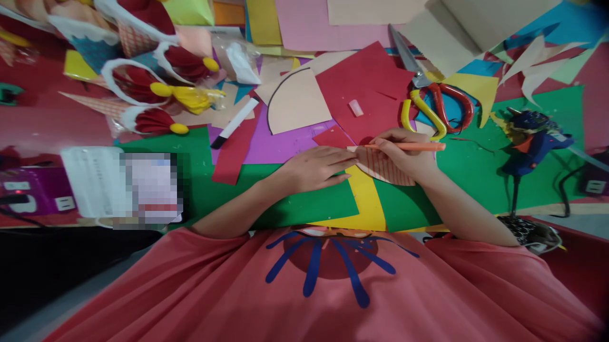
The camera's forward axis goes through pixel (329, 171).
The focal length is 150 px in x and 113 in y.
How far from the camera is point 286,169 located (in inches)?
8.57

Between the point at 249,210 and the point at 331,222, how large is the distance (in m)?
0.143

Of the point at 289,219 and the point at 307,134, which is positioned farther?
the point at 289,219

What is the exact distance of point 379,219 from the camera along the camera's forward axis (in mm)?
287

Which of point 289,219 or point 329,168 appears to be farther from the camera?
point 289,219

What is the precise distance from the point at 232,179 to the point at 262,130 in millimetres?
122

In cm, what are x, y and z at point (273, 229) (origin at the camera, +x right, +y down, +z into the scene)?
(-10.3, 14.2, 27.6)

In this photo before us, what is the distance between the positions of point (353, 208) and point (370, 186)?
61mm

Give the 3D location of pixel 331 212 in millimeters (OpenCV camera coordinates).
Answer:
(4, 99, 272)

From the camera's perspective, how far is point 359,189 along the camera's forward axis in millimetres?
269

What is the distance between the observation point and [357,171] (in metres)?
0.261

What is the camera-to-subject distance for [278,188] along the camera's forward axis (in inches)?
8.54

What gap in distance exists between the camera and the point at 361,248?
0.697 feet

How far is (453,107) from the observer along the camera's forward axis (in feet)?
0.798

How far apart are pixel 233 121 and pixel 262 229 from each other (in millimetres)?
257

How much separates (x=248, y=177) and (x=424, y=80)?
1.145 ft

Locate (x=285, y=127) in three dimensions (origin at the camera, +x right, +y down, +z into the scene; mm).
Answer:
(-72, -94, 247)

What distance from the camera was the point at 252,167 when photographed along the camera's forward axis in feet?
0.849

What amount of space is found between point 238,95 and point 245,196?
0.210m

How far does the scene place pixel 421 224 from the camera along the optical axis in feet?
0.958
